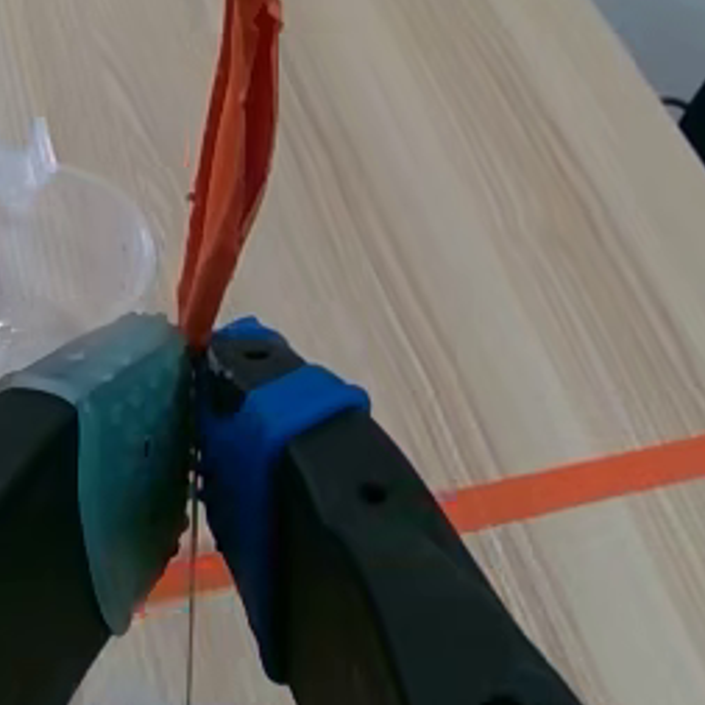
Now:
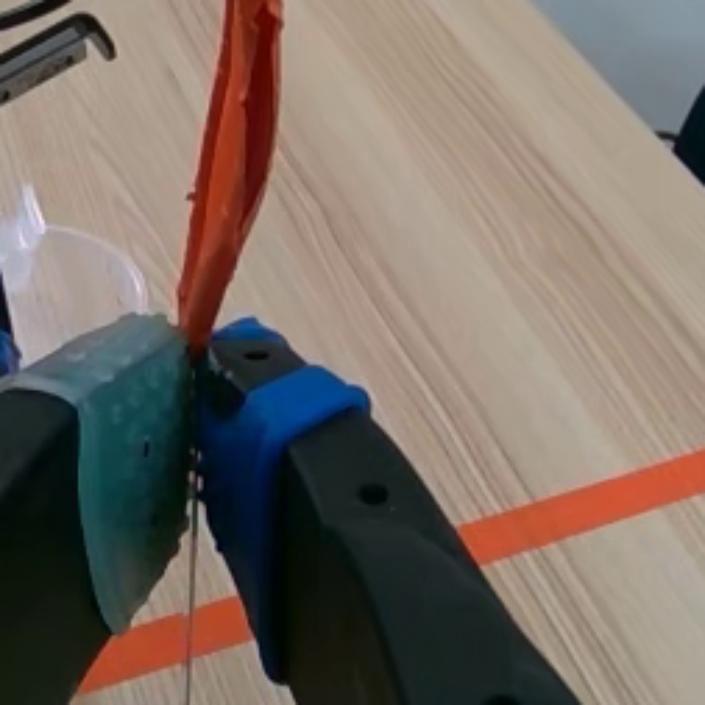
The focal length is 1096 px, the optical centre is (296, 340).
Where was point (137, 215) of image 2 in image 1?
[144, 144]
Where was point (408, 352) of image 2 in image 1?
[399, 315]
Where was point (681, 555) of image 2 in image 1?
[637, 545]
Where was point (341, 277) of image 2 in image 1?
[341, 230]
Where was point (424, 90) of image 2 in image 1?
[444, 39]
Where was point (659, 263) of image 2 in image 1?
[653, 248]
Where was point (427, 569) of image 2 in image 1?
on the gripper
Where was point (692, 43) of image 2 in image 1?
out of view
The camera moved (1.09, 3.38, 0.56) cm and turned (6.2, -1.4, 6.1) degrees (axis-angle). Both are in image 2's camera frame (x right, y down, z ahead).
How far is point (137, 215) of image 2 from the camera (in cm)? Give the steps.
In image 1: (144, 144)
Lens distortion: small
Corrected for the turn = (144, 144) rotated by (-6.2, 1.4, -6.1) degrees = (160, 280)
Parallax in y = 280 - 215 = 65 px
Pixels from centre = 280 - 340 = -60 px
Depth = (focal length * move down - pixels from centre * move ahead) / parallax = (1096 * 3.38 - (-60) * 0.56) / 65 = (3704.48 - (-33.6)) / 65 = 3738.08 / 65 = 57.5 cm
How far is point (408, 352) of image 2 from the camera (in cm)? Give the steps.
In image 1: (399, 315)
Lens distortion: small
Corrected for the turn = (399, 315) rotated by (-6.2, 1.4, -6.1) degrees = (429, 421)
Parallax in y = 421 - 352 = 69 px
Pixels from centre = 421 - 340 = 81 px
Depth = (focal length * move down - pixels from centre * move ahead) / parallax = (1096 * 3.38 - 81 * 0.56) / 69 = (3704.48 - 45.36) / 69 = 3659.12 / 69 = 53.0 cm
